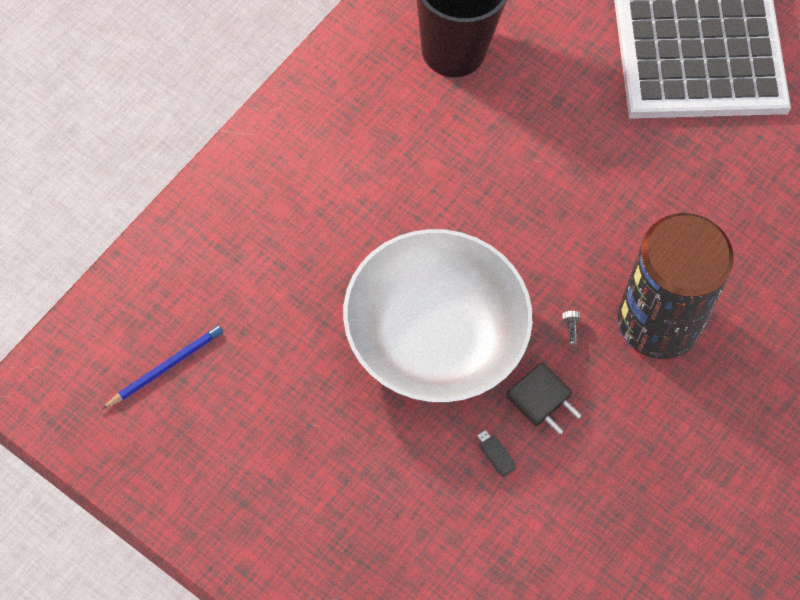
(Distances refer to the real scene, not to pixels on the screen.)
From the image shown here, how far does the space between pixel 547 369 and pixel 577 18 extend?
322 mm

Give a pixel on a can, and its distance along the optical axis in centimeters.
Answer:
[674, 285], 134.0 centimeters

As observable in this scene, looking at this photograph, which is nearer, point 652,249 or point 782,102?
point 652,249

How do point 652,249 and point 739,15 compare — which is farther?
point 739,15

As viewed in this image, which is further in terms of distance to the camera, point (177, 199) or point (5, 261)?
point (5, 261)

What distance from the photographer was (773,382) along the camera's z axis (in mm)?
1445

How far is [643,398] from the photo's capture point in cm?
143.5

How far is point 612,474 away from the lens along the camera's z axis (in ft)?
4.620

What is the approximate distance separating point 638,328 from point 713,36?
0.931 ft

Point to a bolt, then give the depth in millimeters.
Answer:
(571, 322), 1448 millimeters

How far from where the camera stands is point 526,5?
157.6 cm

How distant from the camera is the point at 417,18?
1.566 meters

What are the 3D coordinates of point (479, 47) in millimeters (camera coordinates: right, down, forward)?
(63, -199, 1502)

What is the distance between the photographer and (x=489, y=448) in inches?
55.26

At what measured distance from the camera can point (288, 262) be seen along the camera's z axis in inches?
57.78

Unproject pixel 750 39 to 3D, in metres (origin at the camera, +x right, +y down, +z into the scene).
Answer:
(0.286, -0.212, 1.553)

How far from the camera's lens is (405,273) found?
1.453m

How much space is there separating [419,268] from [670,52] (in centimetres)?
28.4

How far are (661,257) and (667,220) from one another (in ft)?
0.099
